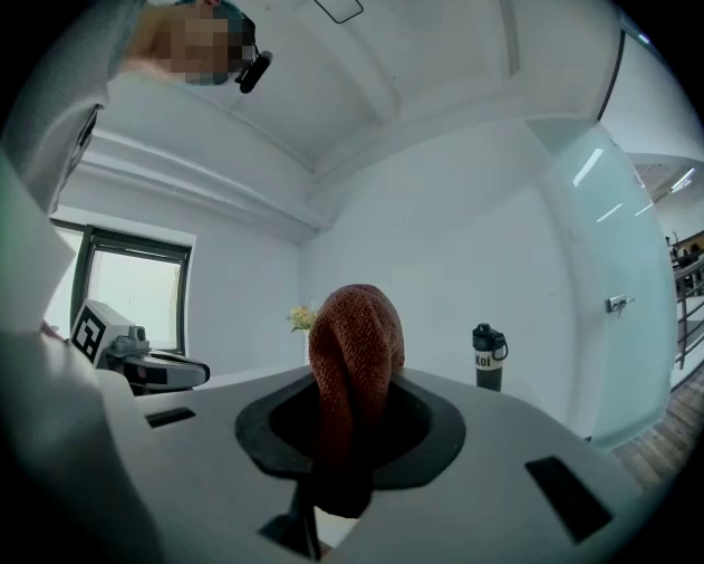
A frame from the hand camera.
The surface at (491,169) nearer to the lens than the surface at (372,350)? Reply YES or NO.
NO
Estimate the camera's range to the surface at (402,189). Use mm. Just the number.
1240
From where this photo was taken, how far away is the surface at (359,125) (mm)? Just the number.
1707
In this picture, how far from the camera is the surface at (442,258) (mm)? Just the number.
1020
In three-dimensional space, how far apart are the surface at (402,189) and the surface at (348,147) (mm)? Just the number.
1149
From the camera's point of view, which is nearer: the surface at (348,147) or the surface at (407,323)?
surface at (407,323)
